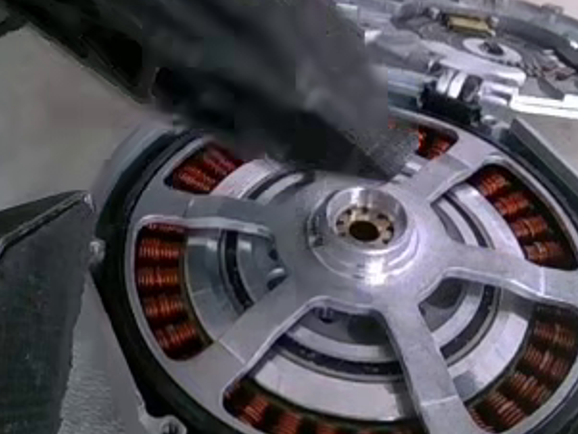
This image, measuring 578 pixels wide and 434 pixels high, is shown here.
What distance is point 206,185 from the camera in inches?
5.66

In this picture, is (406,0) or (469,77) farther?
(406,0)

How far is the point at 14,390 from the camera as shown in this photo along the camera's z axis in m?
0.07

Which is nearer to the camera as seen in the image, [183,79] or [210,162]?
[183,79]

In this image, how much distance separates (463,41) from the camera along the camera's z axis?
0.20m

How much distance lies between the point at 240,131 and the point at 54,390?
0.153 feet

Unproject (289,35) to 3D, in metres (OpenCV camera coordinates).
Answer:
(0.000, -0.025, 0.105)

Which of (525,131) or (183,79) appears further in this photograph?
(525,131)

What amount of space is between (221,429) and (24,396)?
1.47 inches

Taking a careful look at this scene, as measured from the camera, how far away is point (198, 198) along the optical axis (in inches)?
5.49

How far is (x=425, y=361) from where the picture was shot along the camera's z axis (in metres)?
0.12

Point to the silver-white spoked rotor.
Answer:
(358, 277)

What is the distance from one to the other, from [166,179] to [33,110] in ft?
0.21

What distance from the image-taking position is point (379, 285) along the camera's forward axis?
0.13 m

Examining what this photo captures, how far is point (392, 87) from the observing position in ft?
0.54

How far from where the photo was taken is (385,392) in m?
0.12

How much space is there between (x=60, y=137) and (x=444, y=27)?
10.5cm

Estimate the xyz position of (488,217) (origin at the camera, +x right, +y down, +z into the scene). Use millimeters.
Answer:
(37, 0, 144)
